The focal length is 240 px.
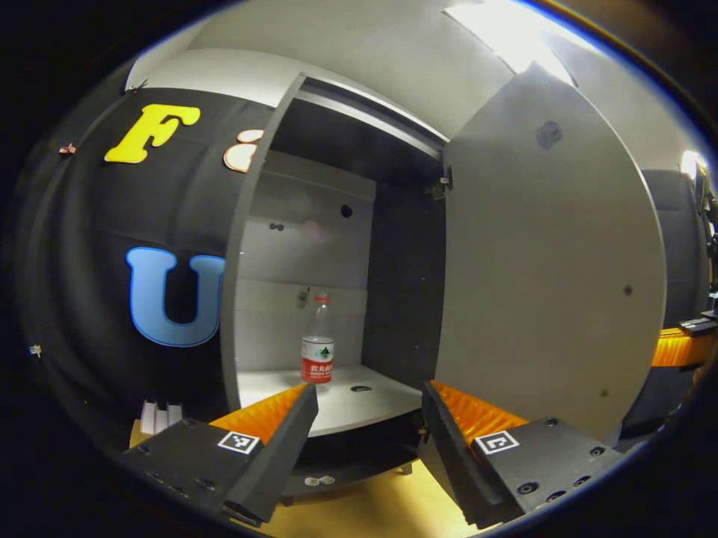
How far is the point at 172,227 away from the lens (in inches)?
20.09

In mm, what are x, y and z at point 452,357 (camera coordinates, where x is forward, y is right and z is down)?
(373, 164, 178)

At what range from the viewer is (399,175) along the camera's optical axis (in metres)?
0.577

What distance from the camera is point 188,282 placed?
0.535 meters

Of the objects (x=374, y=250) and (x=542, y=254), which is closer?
(x=542, y=254)

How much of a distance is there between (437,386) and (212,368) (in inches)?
26.11

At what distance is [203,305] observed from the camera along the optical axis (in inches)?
21.80

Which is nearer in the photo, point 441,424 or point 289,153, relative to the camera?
point 441,424

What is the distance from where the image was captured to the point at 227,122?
609 millimetres

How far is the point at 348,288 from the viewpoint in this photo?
2.032 ft

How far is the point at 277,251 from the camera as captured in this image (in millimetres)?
531

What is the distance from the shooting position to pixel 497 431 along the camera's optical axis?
0.071 meters

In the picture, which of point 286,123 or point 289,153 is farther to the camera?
point 289,153

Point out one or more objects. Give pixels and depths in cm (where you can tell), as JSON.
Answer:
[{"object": "cabinet door", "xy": [550, 261], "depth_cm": 25.3}, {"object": "clear plastic bottle", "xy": [317, 352]}, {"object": "wooden table", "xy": [378, 512]}]

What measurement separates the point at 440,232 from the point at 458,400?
0.392 metres

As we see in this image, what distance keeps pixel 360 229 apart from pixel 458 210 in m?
0.303

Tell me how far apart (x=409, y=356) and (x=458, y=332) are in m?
0.147

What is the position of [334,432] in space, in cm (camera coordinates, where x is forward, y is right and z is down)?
(27.4, -3.9, 27.2)
